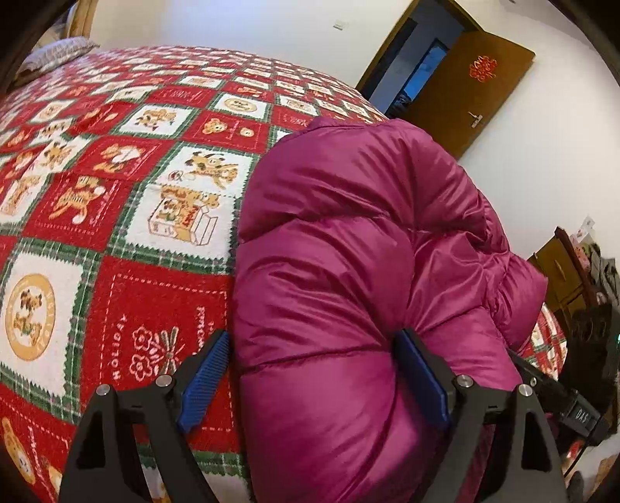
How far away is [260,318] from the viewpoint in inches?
3.67

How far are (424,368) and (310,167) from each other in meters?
0.103

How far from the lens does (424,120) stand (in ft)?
6.638

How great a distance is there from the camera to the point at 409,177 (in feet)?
0.389

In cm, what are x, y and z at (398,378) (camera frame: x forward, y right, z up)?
(9.4, 3.8, -5.1)

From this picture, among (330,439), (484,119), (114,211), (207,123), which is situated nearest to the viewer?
(330,439)

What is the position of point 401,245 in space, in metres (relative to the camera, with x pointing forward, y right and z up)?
(0.111, 0.043, 0.010)

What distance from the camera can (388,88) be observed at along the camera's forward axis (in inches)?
122.91

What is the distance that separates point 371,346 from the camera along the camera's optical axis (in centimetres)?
9.3

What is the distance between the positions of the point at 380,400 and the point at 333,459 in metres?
0.029

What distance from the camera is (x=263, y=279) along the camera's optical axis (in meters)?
0.101

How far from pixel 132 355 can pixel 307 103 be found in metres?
0.506

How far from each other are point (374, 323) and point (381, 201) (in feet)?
0.189

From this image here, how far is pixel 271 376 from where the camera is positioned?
0.082m

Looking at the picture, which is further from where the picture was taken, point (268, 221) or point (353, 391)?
point (268, 221)

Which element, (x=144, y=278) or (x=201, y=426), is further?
(x=144, y=278)

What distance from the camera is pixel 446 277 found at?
12.0 centimetres
